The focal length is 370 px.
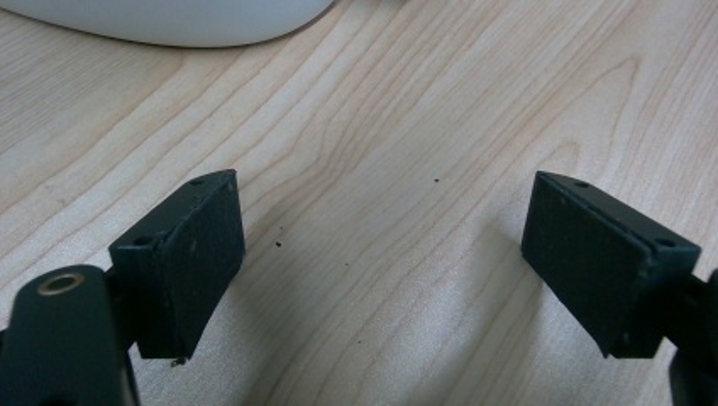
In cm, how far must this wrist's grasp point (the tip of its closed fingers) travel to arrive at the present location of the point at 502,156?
4.0

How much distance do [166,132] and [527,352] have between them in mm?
121

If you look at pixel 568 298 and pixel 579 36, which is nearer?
pixel 568 298

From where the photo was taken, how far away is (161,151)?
0.113 meters

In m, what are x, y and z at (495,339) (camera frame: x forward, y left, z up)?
(0.091, -0.034, -0.034)

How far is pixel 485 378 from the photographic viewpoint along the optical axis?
0.087 meters

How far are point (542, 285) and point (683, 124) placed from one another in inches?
3.09

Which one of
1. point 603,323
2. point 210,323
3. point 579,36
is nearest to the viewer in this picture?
point 603,323

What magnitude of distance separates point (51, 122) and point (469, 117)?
135 millimetres

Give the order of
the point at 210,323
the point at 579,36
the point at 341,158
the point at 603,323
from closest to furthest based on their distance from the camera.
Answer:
the point at 603,323 → the point at 210,323 → the point at 341,158 → the point at 579,36

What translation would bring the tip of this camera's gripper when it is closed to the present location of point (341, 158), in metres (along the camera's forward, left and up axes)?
(0.000, 0.016, 0.020)

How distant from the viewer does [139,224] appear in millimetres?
66

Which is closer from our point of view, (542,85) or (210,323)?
(210,323)

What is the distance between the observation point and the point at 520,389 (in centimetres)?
8.6

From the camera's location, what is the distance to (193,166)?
0.111 metres

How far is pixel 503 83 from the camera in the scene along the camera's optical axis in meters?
0.126

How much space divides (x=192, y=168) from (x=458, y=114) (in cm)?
8.5

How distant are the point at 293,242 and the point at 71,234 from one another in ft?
0.203

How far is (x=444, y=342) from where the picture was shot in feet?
0.296

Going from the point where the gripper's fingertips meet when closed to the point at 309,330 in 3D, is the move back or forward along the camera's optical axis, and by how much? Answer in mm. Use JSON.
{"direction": "back", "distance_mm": 21}

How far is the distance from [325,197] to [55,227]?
0.076 metres

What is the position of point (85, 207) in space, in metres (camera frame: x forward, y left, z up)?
(0.105, 0.078, -0.001)

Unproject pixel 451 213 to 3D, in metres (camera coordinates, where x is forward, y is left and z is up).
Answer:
(0.105, -0.027, -0.003)

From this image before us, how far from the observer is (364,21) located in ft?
0.450

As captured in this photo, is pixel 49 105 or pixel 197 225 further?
pixel 49 105

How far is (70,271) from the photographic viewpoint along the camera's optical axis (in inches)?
2.45

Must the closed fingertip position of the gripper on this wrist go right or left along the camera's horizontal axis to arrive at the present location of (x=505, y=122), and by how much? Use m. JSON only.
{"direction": "right", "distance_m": 0.037}
